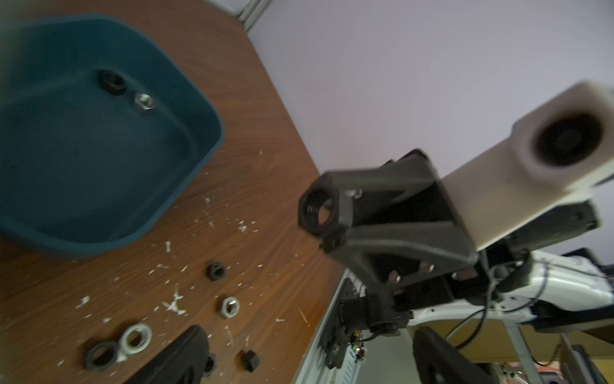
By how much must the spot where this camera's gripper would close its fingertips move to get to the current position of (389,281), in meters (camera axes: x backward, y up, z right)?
(-0.031, 0.011, 0.048)

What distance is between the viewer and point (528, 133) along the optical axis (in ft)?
0.338

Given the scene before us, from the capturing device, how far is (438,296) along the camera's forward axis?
141 mm

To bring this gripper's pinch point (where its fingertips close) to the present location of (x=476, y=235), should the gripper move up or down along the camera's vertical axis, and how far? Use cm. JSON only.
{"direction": "up", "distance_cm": 3.7}

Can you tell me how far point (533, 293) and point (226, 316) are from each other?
15.61 inches

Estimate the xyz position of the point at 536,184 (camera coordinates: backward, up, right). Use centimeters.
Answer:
(-10.1, 1.1, 10.7)

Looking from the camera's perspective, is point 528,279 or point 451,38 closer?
point 528,279

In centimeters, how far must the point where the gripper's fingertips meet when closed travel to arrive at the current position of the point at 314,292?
35.8

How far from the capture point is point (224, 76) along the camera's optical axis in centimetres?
46.1

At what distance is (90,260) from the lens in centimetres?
20.3

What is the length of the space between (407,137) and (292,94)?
361mm

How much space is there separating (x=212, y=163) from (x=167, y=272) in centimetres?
17.0

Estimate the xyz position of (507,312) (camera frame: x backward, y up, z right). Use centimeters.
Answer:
(-34.8, -15.6, 32.3)

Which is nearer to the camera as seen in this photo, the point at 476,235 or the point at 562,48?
the point at 476,235

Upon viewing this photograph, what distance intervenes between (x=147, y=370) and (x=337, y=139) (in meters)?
0.642

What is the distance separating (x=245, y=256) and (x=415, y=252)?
0.283 metres

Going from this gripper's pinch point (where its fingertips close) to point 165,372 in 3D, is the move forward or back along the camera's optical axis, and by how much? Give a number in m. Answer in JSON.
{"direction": "back", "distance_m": 0.028}

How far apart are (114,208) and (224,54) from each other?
0.417 meters

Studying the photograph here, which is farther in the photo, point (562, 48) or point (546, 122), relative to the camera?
point (562, 48)

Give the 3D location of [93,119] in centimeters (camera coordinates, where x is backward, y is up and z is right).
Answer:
(-24.2, 9.5, -24.0)

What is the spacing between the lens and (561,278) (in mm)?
262

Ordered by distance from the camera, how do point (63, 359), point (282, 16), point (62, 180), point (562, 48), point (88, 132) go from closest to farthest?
point (63, 359) → point (62, 180) → point (88, 132) → point (562, 48) → point (282, 16)

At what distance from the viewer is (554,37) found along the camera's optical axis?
418 mm

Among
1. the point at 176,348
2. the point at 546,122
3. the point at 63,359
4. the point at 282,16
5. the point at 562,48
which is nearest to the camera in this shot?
the point at 176,348

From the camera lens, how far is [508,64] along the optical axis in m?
0.454

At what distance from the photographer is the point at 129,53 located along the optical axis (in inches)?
10.93

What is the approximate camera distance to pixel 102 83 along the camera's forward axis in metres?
0.258
